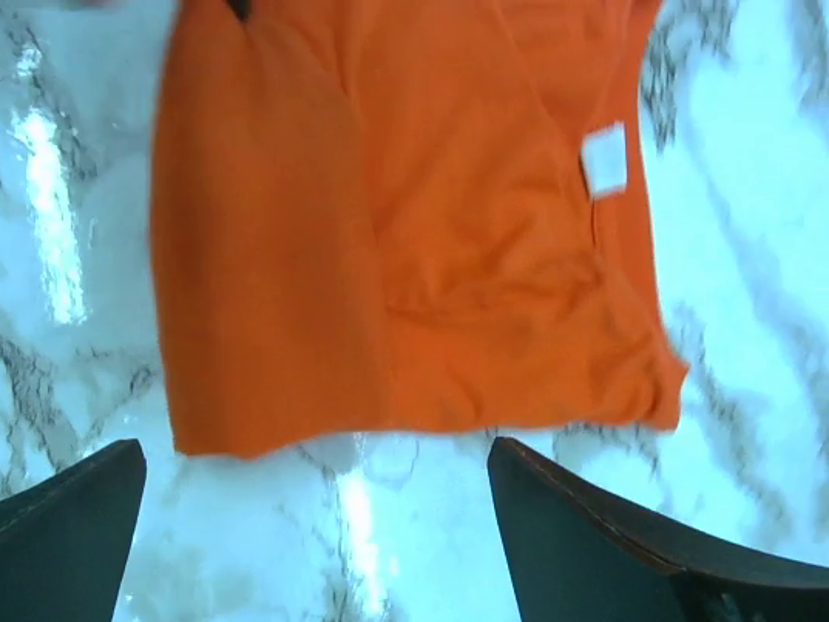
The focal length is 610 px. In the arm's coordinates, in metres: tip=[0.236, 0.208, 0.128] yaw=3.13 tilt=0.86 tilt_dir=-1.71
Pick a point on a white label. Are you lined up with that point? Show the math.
White label: at (604, 147)
Spot straight below the gripper: (293, 424)
Gap right in the picture ≈ 0.148 m
Gap up in the picture ≈ 0.121 m
Picture right, in the arm's axes = (cos(yaw), sin(yaw)) = (cos(3.13), sin(3.13)) = (-1.000, 0.012)
Picture up, in the arm's axes = (-sin(yaw), cos(yaw)) = (-0.012, -1.000)
Move = gap right × picture right + gap up × picture up = 0.148 × (-1.000, 0.012) + 0.121 × (-0.012, -1.000) = (-0.149, -0.119) m
Target = tip + move = (0.236, 0.208) + (-0.149, -0.119) = (0.087, 0.089) m
Distance to move = √((-0.149)² + (-0.119)²) = 0.191 m
Lined up (within 0.02 m)? 0.191 ≥ 0.02, so no
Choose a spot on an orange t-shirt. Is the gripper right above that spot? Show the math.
Orange t-shirt: at (388, 253)
Spot straight below the gripper: (293, 424)
Gap right in the picture ≈ 0.043 m
Gap up in the picture ≈ 0.069 m
Picture right, in the arm's axes = (cos(yaw), sin(yaw)) = (cos(3.13), sin(3.13)) = (-1.000, 0.012)
Picture up, in the arm's axes = (-sin(yaw), cos(yaw)) = (-0.012, -1.000)
Move = gap right × picture right + gap up × picture up = 0.043 × (-1.000, 0.012) + 0.069 × (-0.012, -1.000) = (-0.044, -0.068) m
Target = tip + move = (0.236, 0.208) + (-0.044, -0.068) = (0.192, 0.140) m
Distance to move = √((-0.044)² + (-0.068)²) = 0.081 m
Lined up (within 0.02 m)? 0.081 ≥ 0.02, so no
